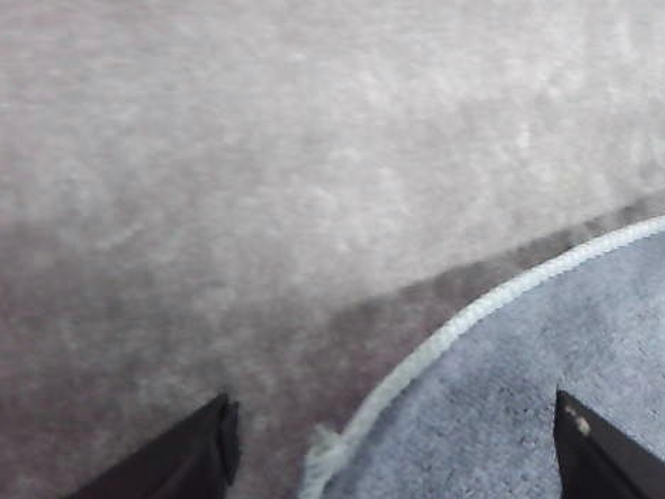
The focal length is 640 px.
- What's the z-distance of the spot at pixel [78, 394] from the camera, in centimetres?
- 11.8 centimetres
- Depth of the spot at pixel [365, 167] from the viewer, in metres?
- 0.157 metres
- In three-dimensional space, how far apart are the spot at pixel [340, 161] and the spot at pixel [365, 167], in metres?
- 0.007 metres
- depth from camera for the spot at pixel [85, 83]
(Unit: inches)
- 4.9 inches
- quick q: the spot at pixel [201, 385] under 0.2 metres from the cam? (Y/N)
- Y
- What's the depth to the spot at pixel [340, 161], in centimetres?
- 15.3 centimetres
